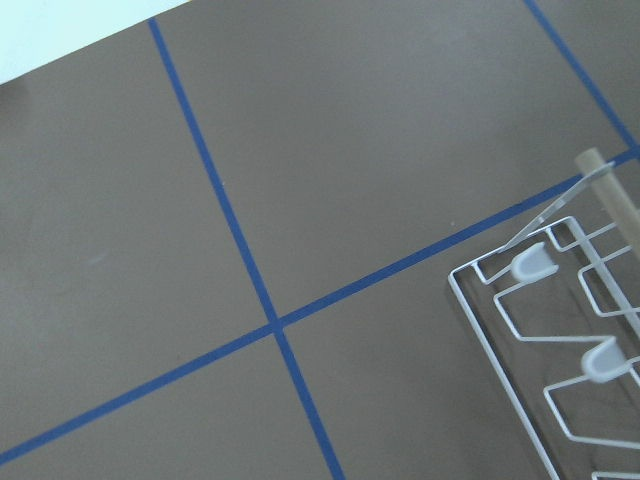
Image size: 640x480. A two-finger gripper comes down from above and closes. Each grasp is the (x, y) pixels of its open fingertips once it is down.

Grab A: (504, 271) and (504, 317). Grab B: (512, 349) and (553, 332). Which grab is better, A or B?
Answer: B

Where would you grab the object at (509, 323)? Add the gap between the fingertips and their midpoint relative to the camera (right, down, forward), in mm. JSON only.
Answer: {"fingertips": [[516, 359], [525, 315]], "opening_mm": 40, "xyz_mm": [176, 84, 407]}

